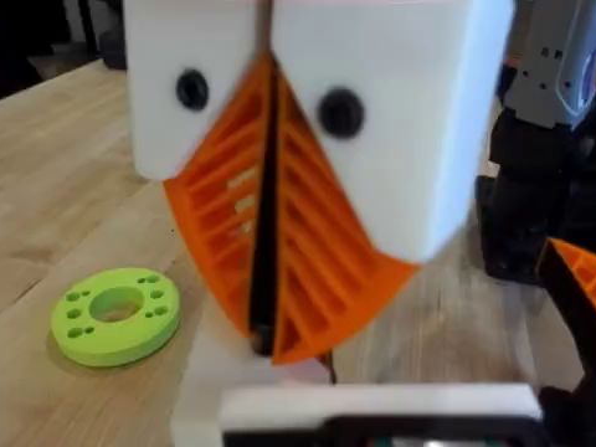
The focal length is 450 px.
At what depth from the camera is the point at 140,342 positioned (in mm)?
323

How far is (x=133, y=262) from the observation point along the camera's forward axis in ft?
1.374

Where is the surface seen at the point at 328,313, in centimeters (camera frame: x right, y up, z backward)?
(0.9, -2.7, -13.3)

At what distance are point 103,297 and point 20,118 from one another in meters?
0.428

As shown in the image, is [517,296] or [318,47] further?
[517,296]

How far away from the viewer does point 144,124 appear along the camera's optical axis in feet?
0.471

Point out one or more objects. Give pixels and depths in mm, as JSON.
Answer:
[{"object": "disc", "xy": [117, 316], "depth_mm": 362}]

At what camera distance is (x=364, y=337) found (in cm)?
35.8

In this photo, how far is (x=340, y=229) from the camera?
4.93 inches

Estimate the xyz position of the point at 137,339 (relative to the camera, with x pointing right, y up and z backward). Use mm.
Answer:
(-111, -81, -323)

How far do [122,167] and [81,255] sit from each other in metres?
0.168

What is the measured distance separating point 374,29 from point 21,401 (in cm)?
32.3

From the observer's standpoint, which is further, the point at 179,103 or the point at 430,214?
the point at 179,103

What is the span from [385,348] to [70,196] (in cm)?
36.8

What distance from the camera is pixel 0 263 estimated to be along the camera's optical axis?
409 mm

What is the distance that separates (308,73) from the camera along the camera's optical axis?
10.9 cm

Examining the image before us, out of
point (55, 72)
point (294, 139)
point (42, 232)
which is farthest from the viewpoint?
point (55, 72)

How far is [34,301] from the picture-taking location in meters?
0.375
